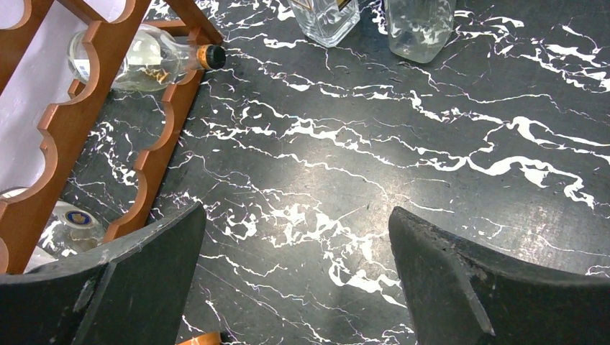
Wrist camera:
whats the distance to the wine rack at (x=66, y=122) from the gripper fingers
Measure in millimeters.

Measured from the fingertips, the wine rack at (x=66, y=122) is 270 mm away.

Compute the distance along the gripper's forward axis from the finger tips to the neighbour bottle at (x=418, y=18). Measure in millimeters.

Only counting the approach direction, the neighbour bottle at (x=418, y=18) is forward of the fingertip plane by 293 mm.

State whether the neighbour bottle at (x=418, y=18) appears left or right of the gripper.

Relative to my fingers, the neighbour bottle at (x=418, y=18) is on my right.

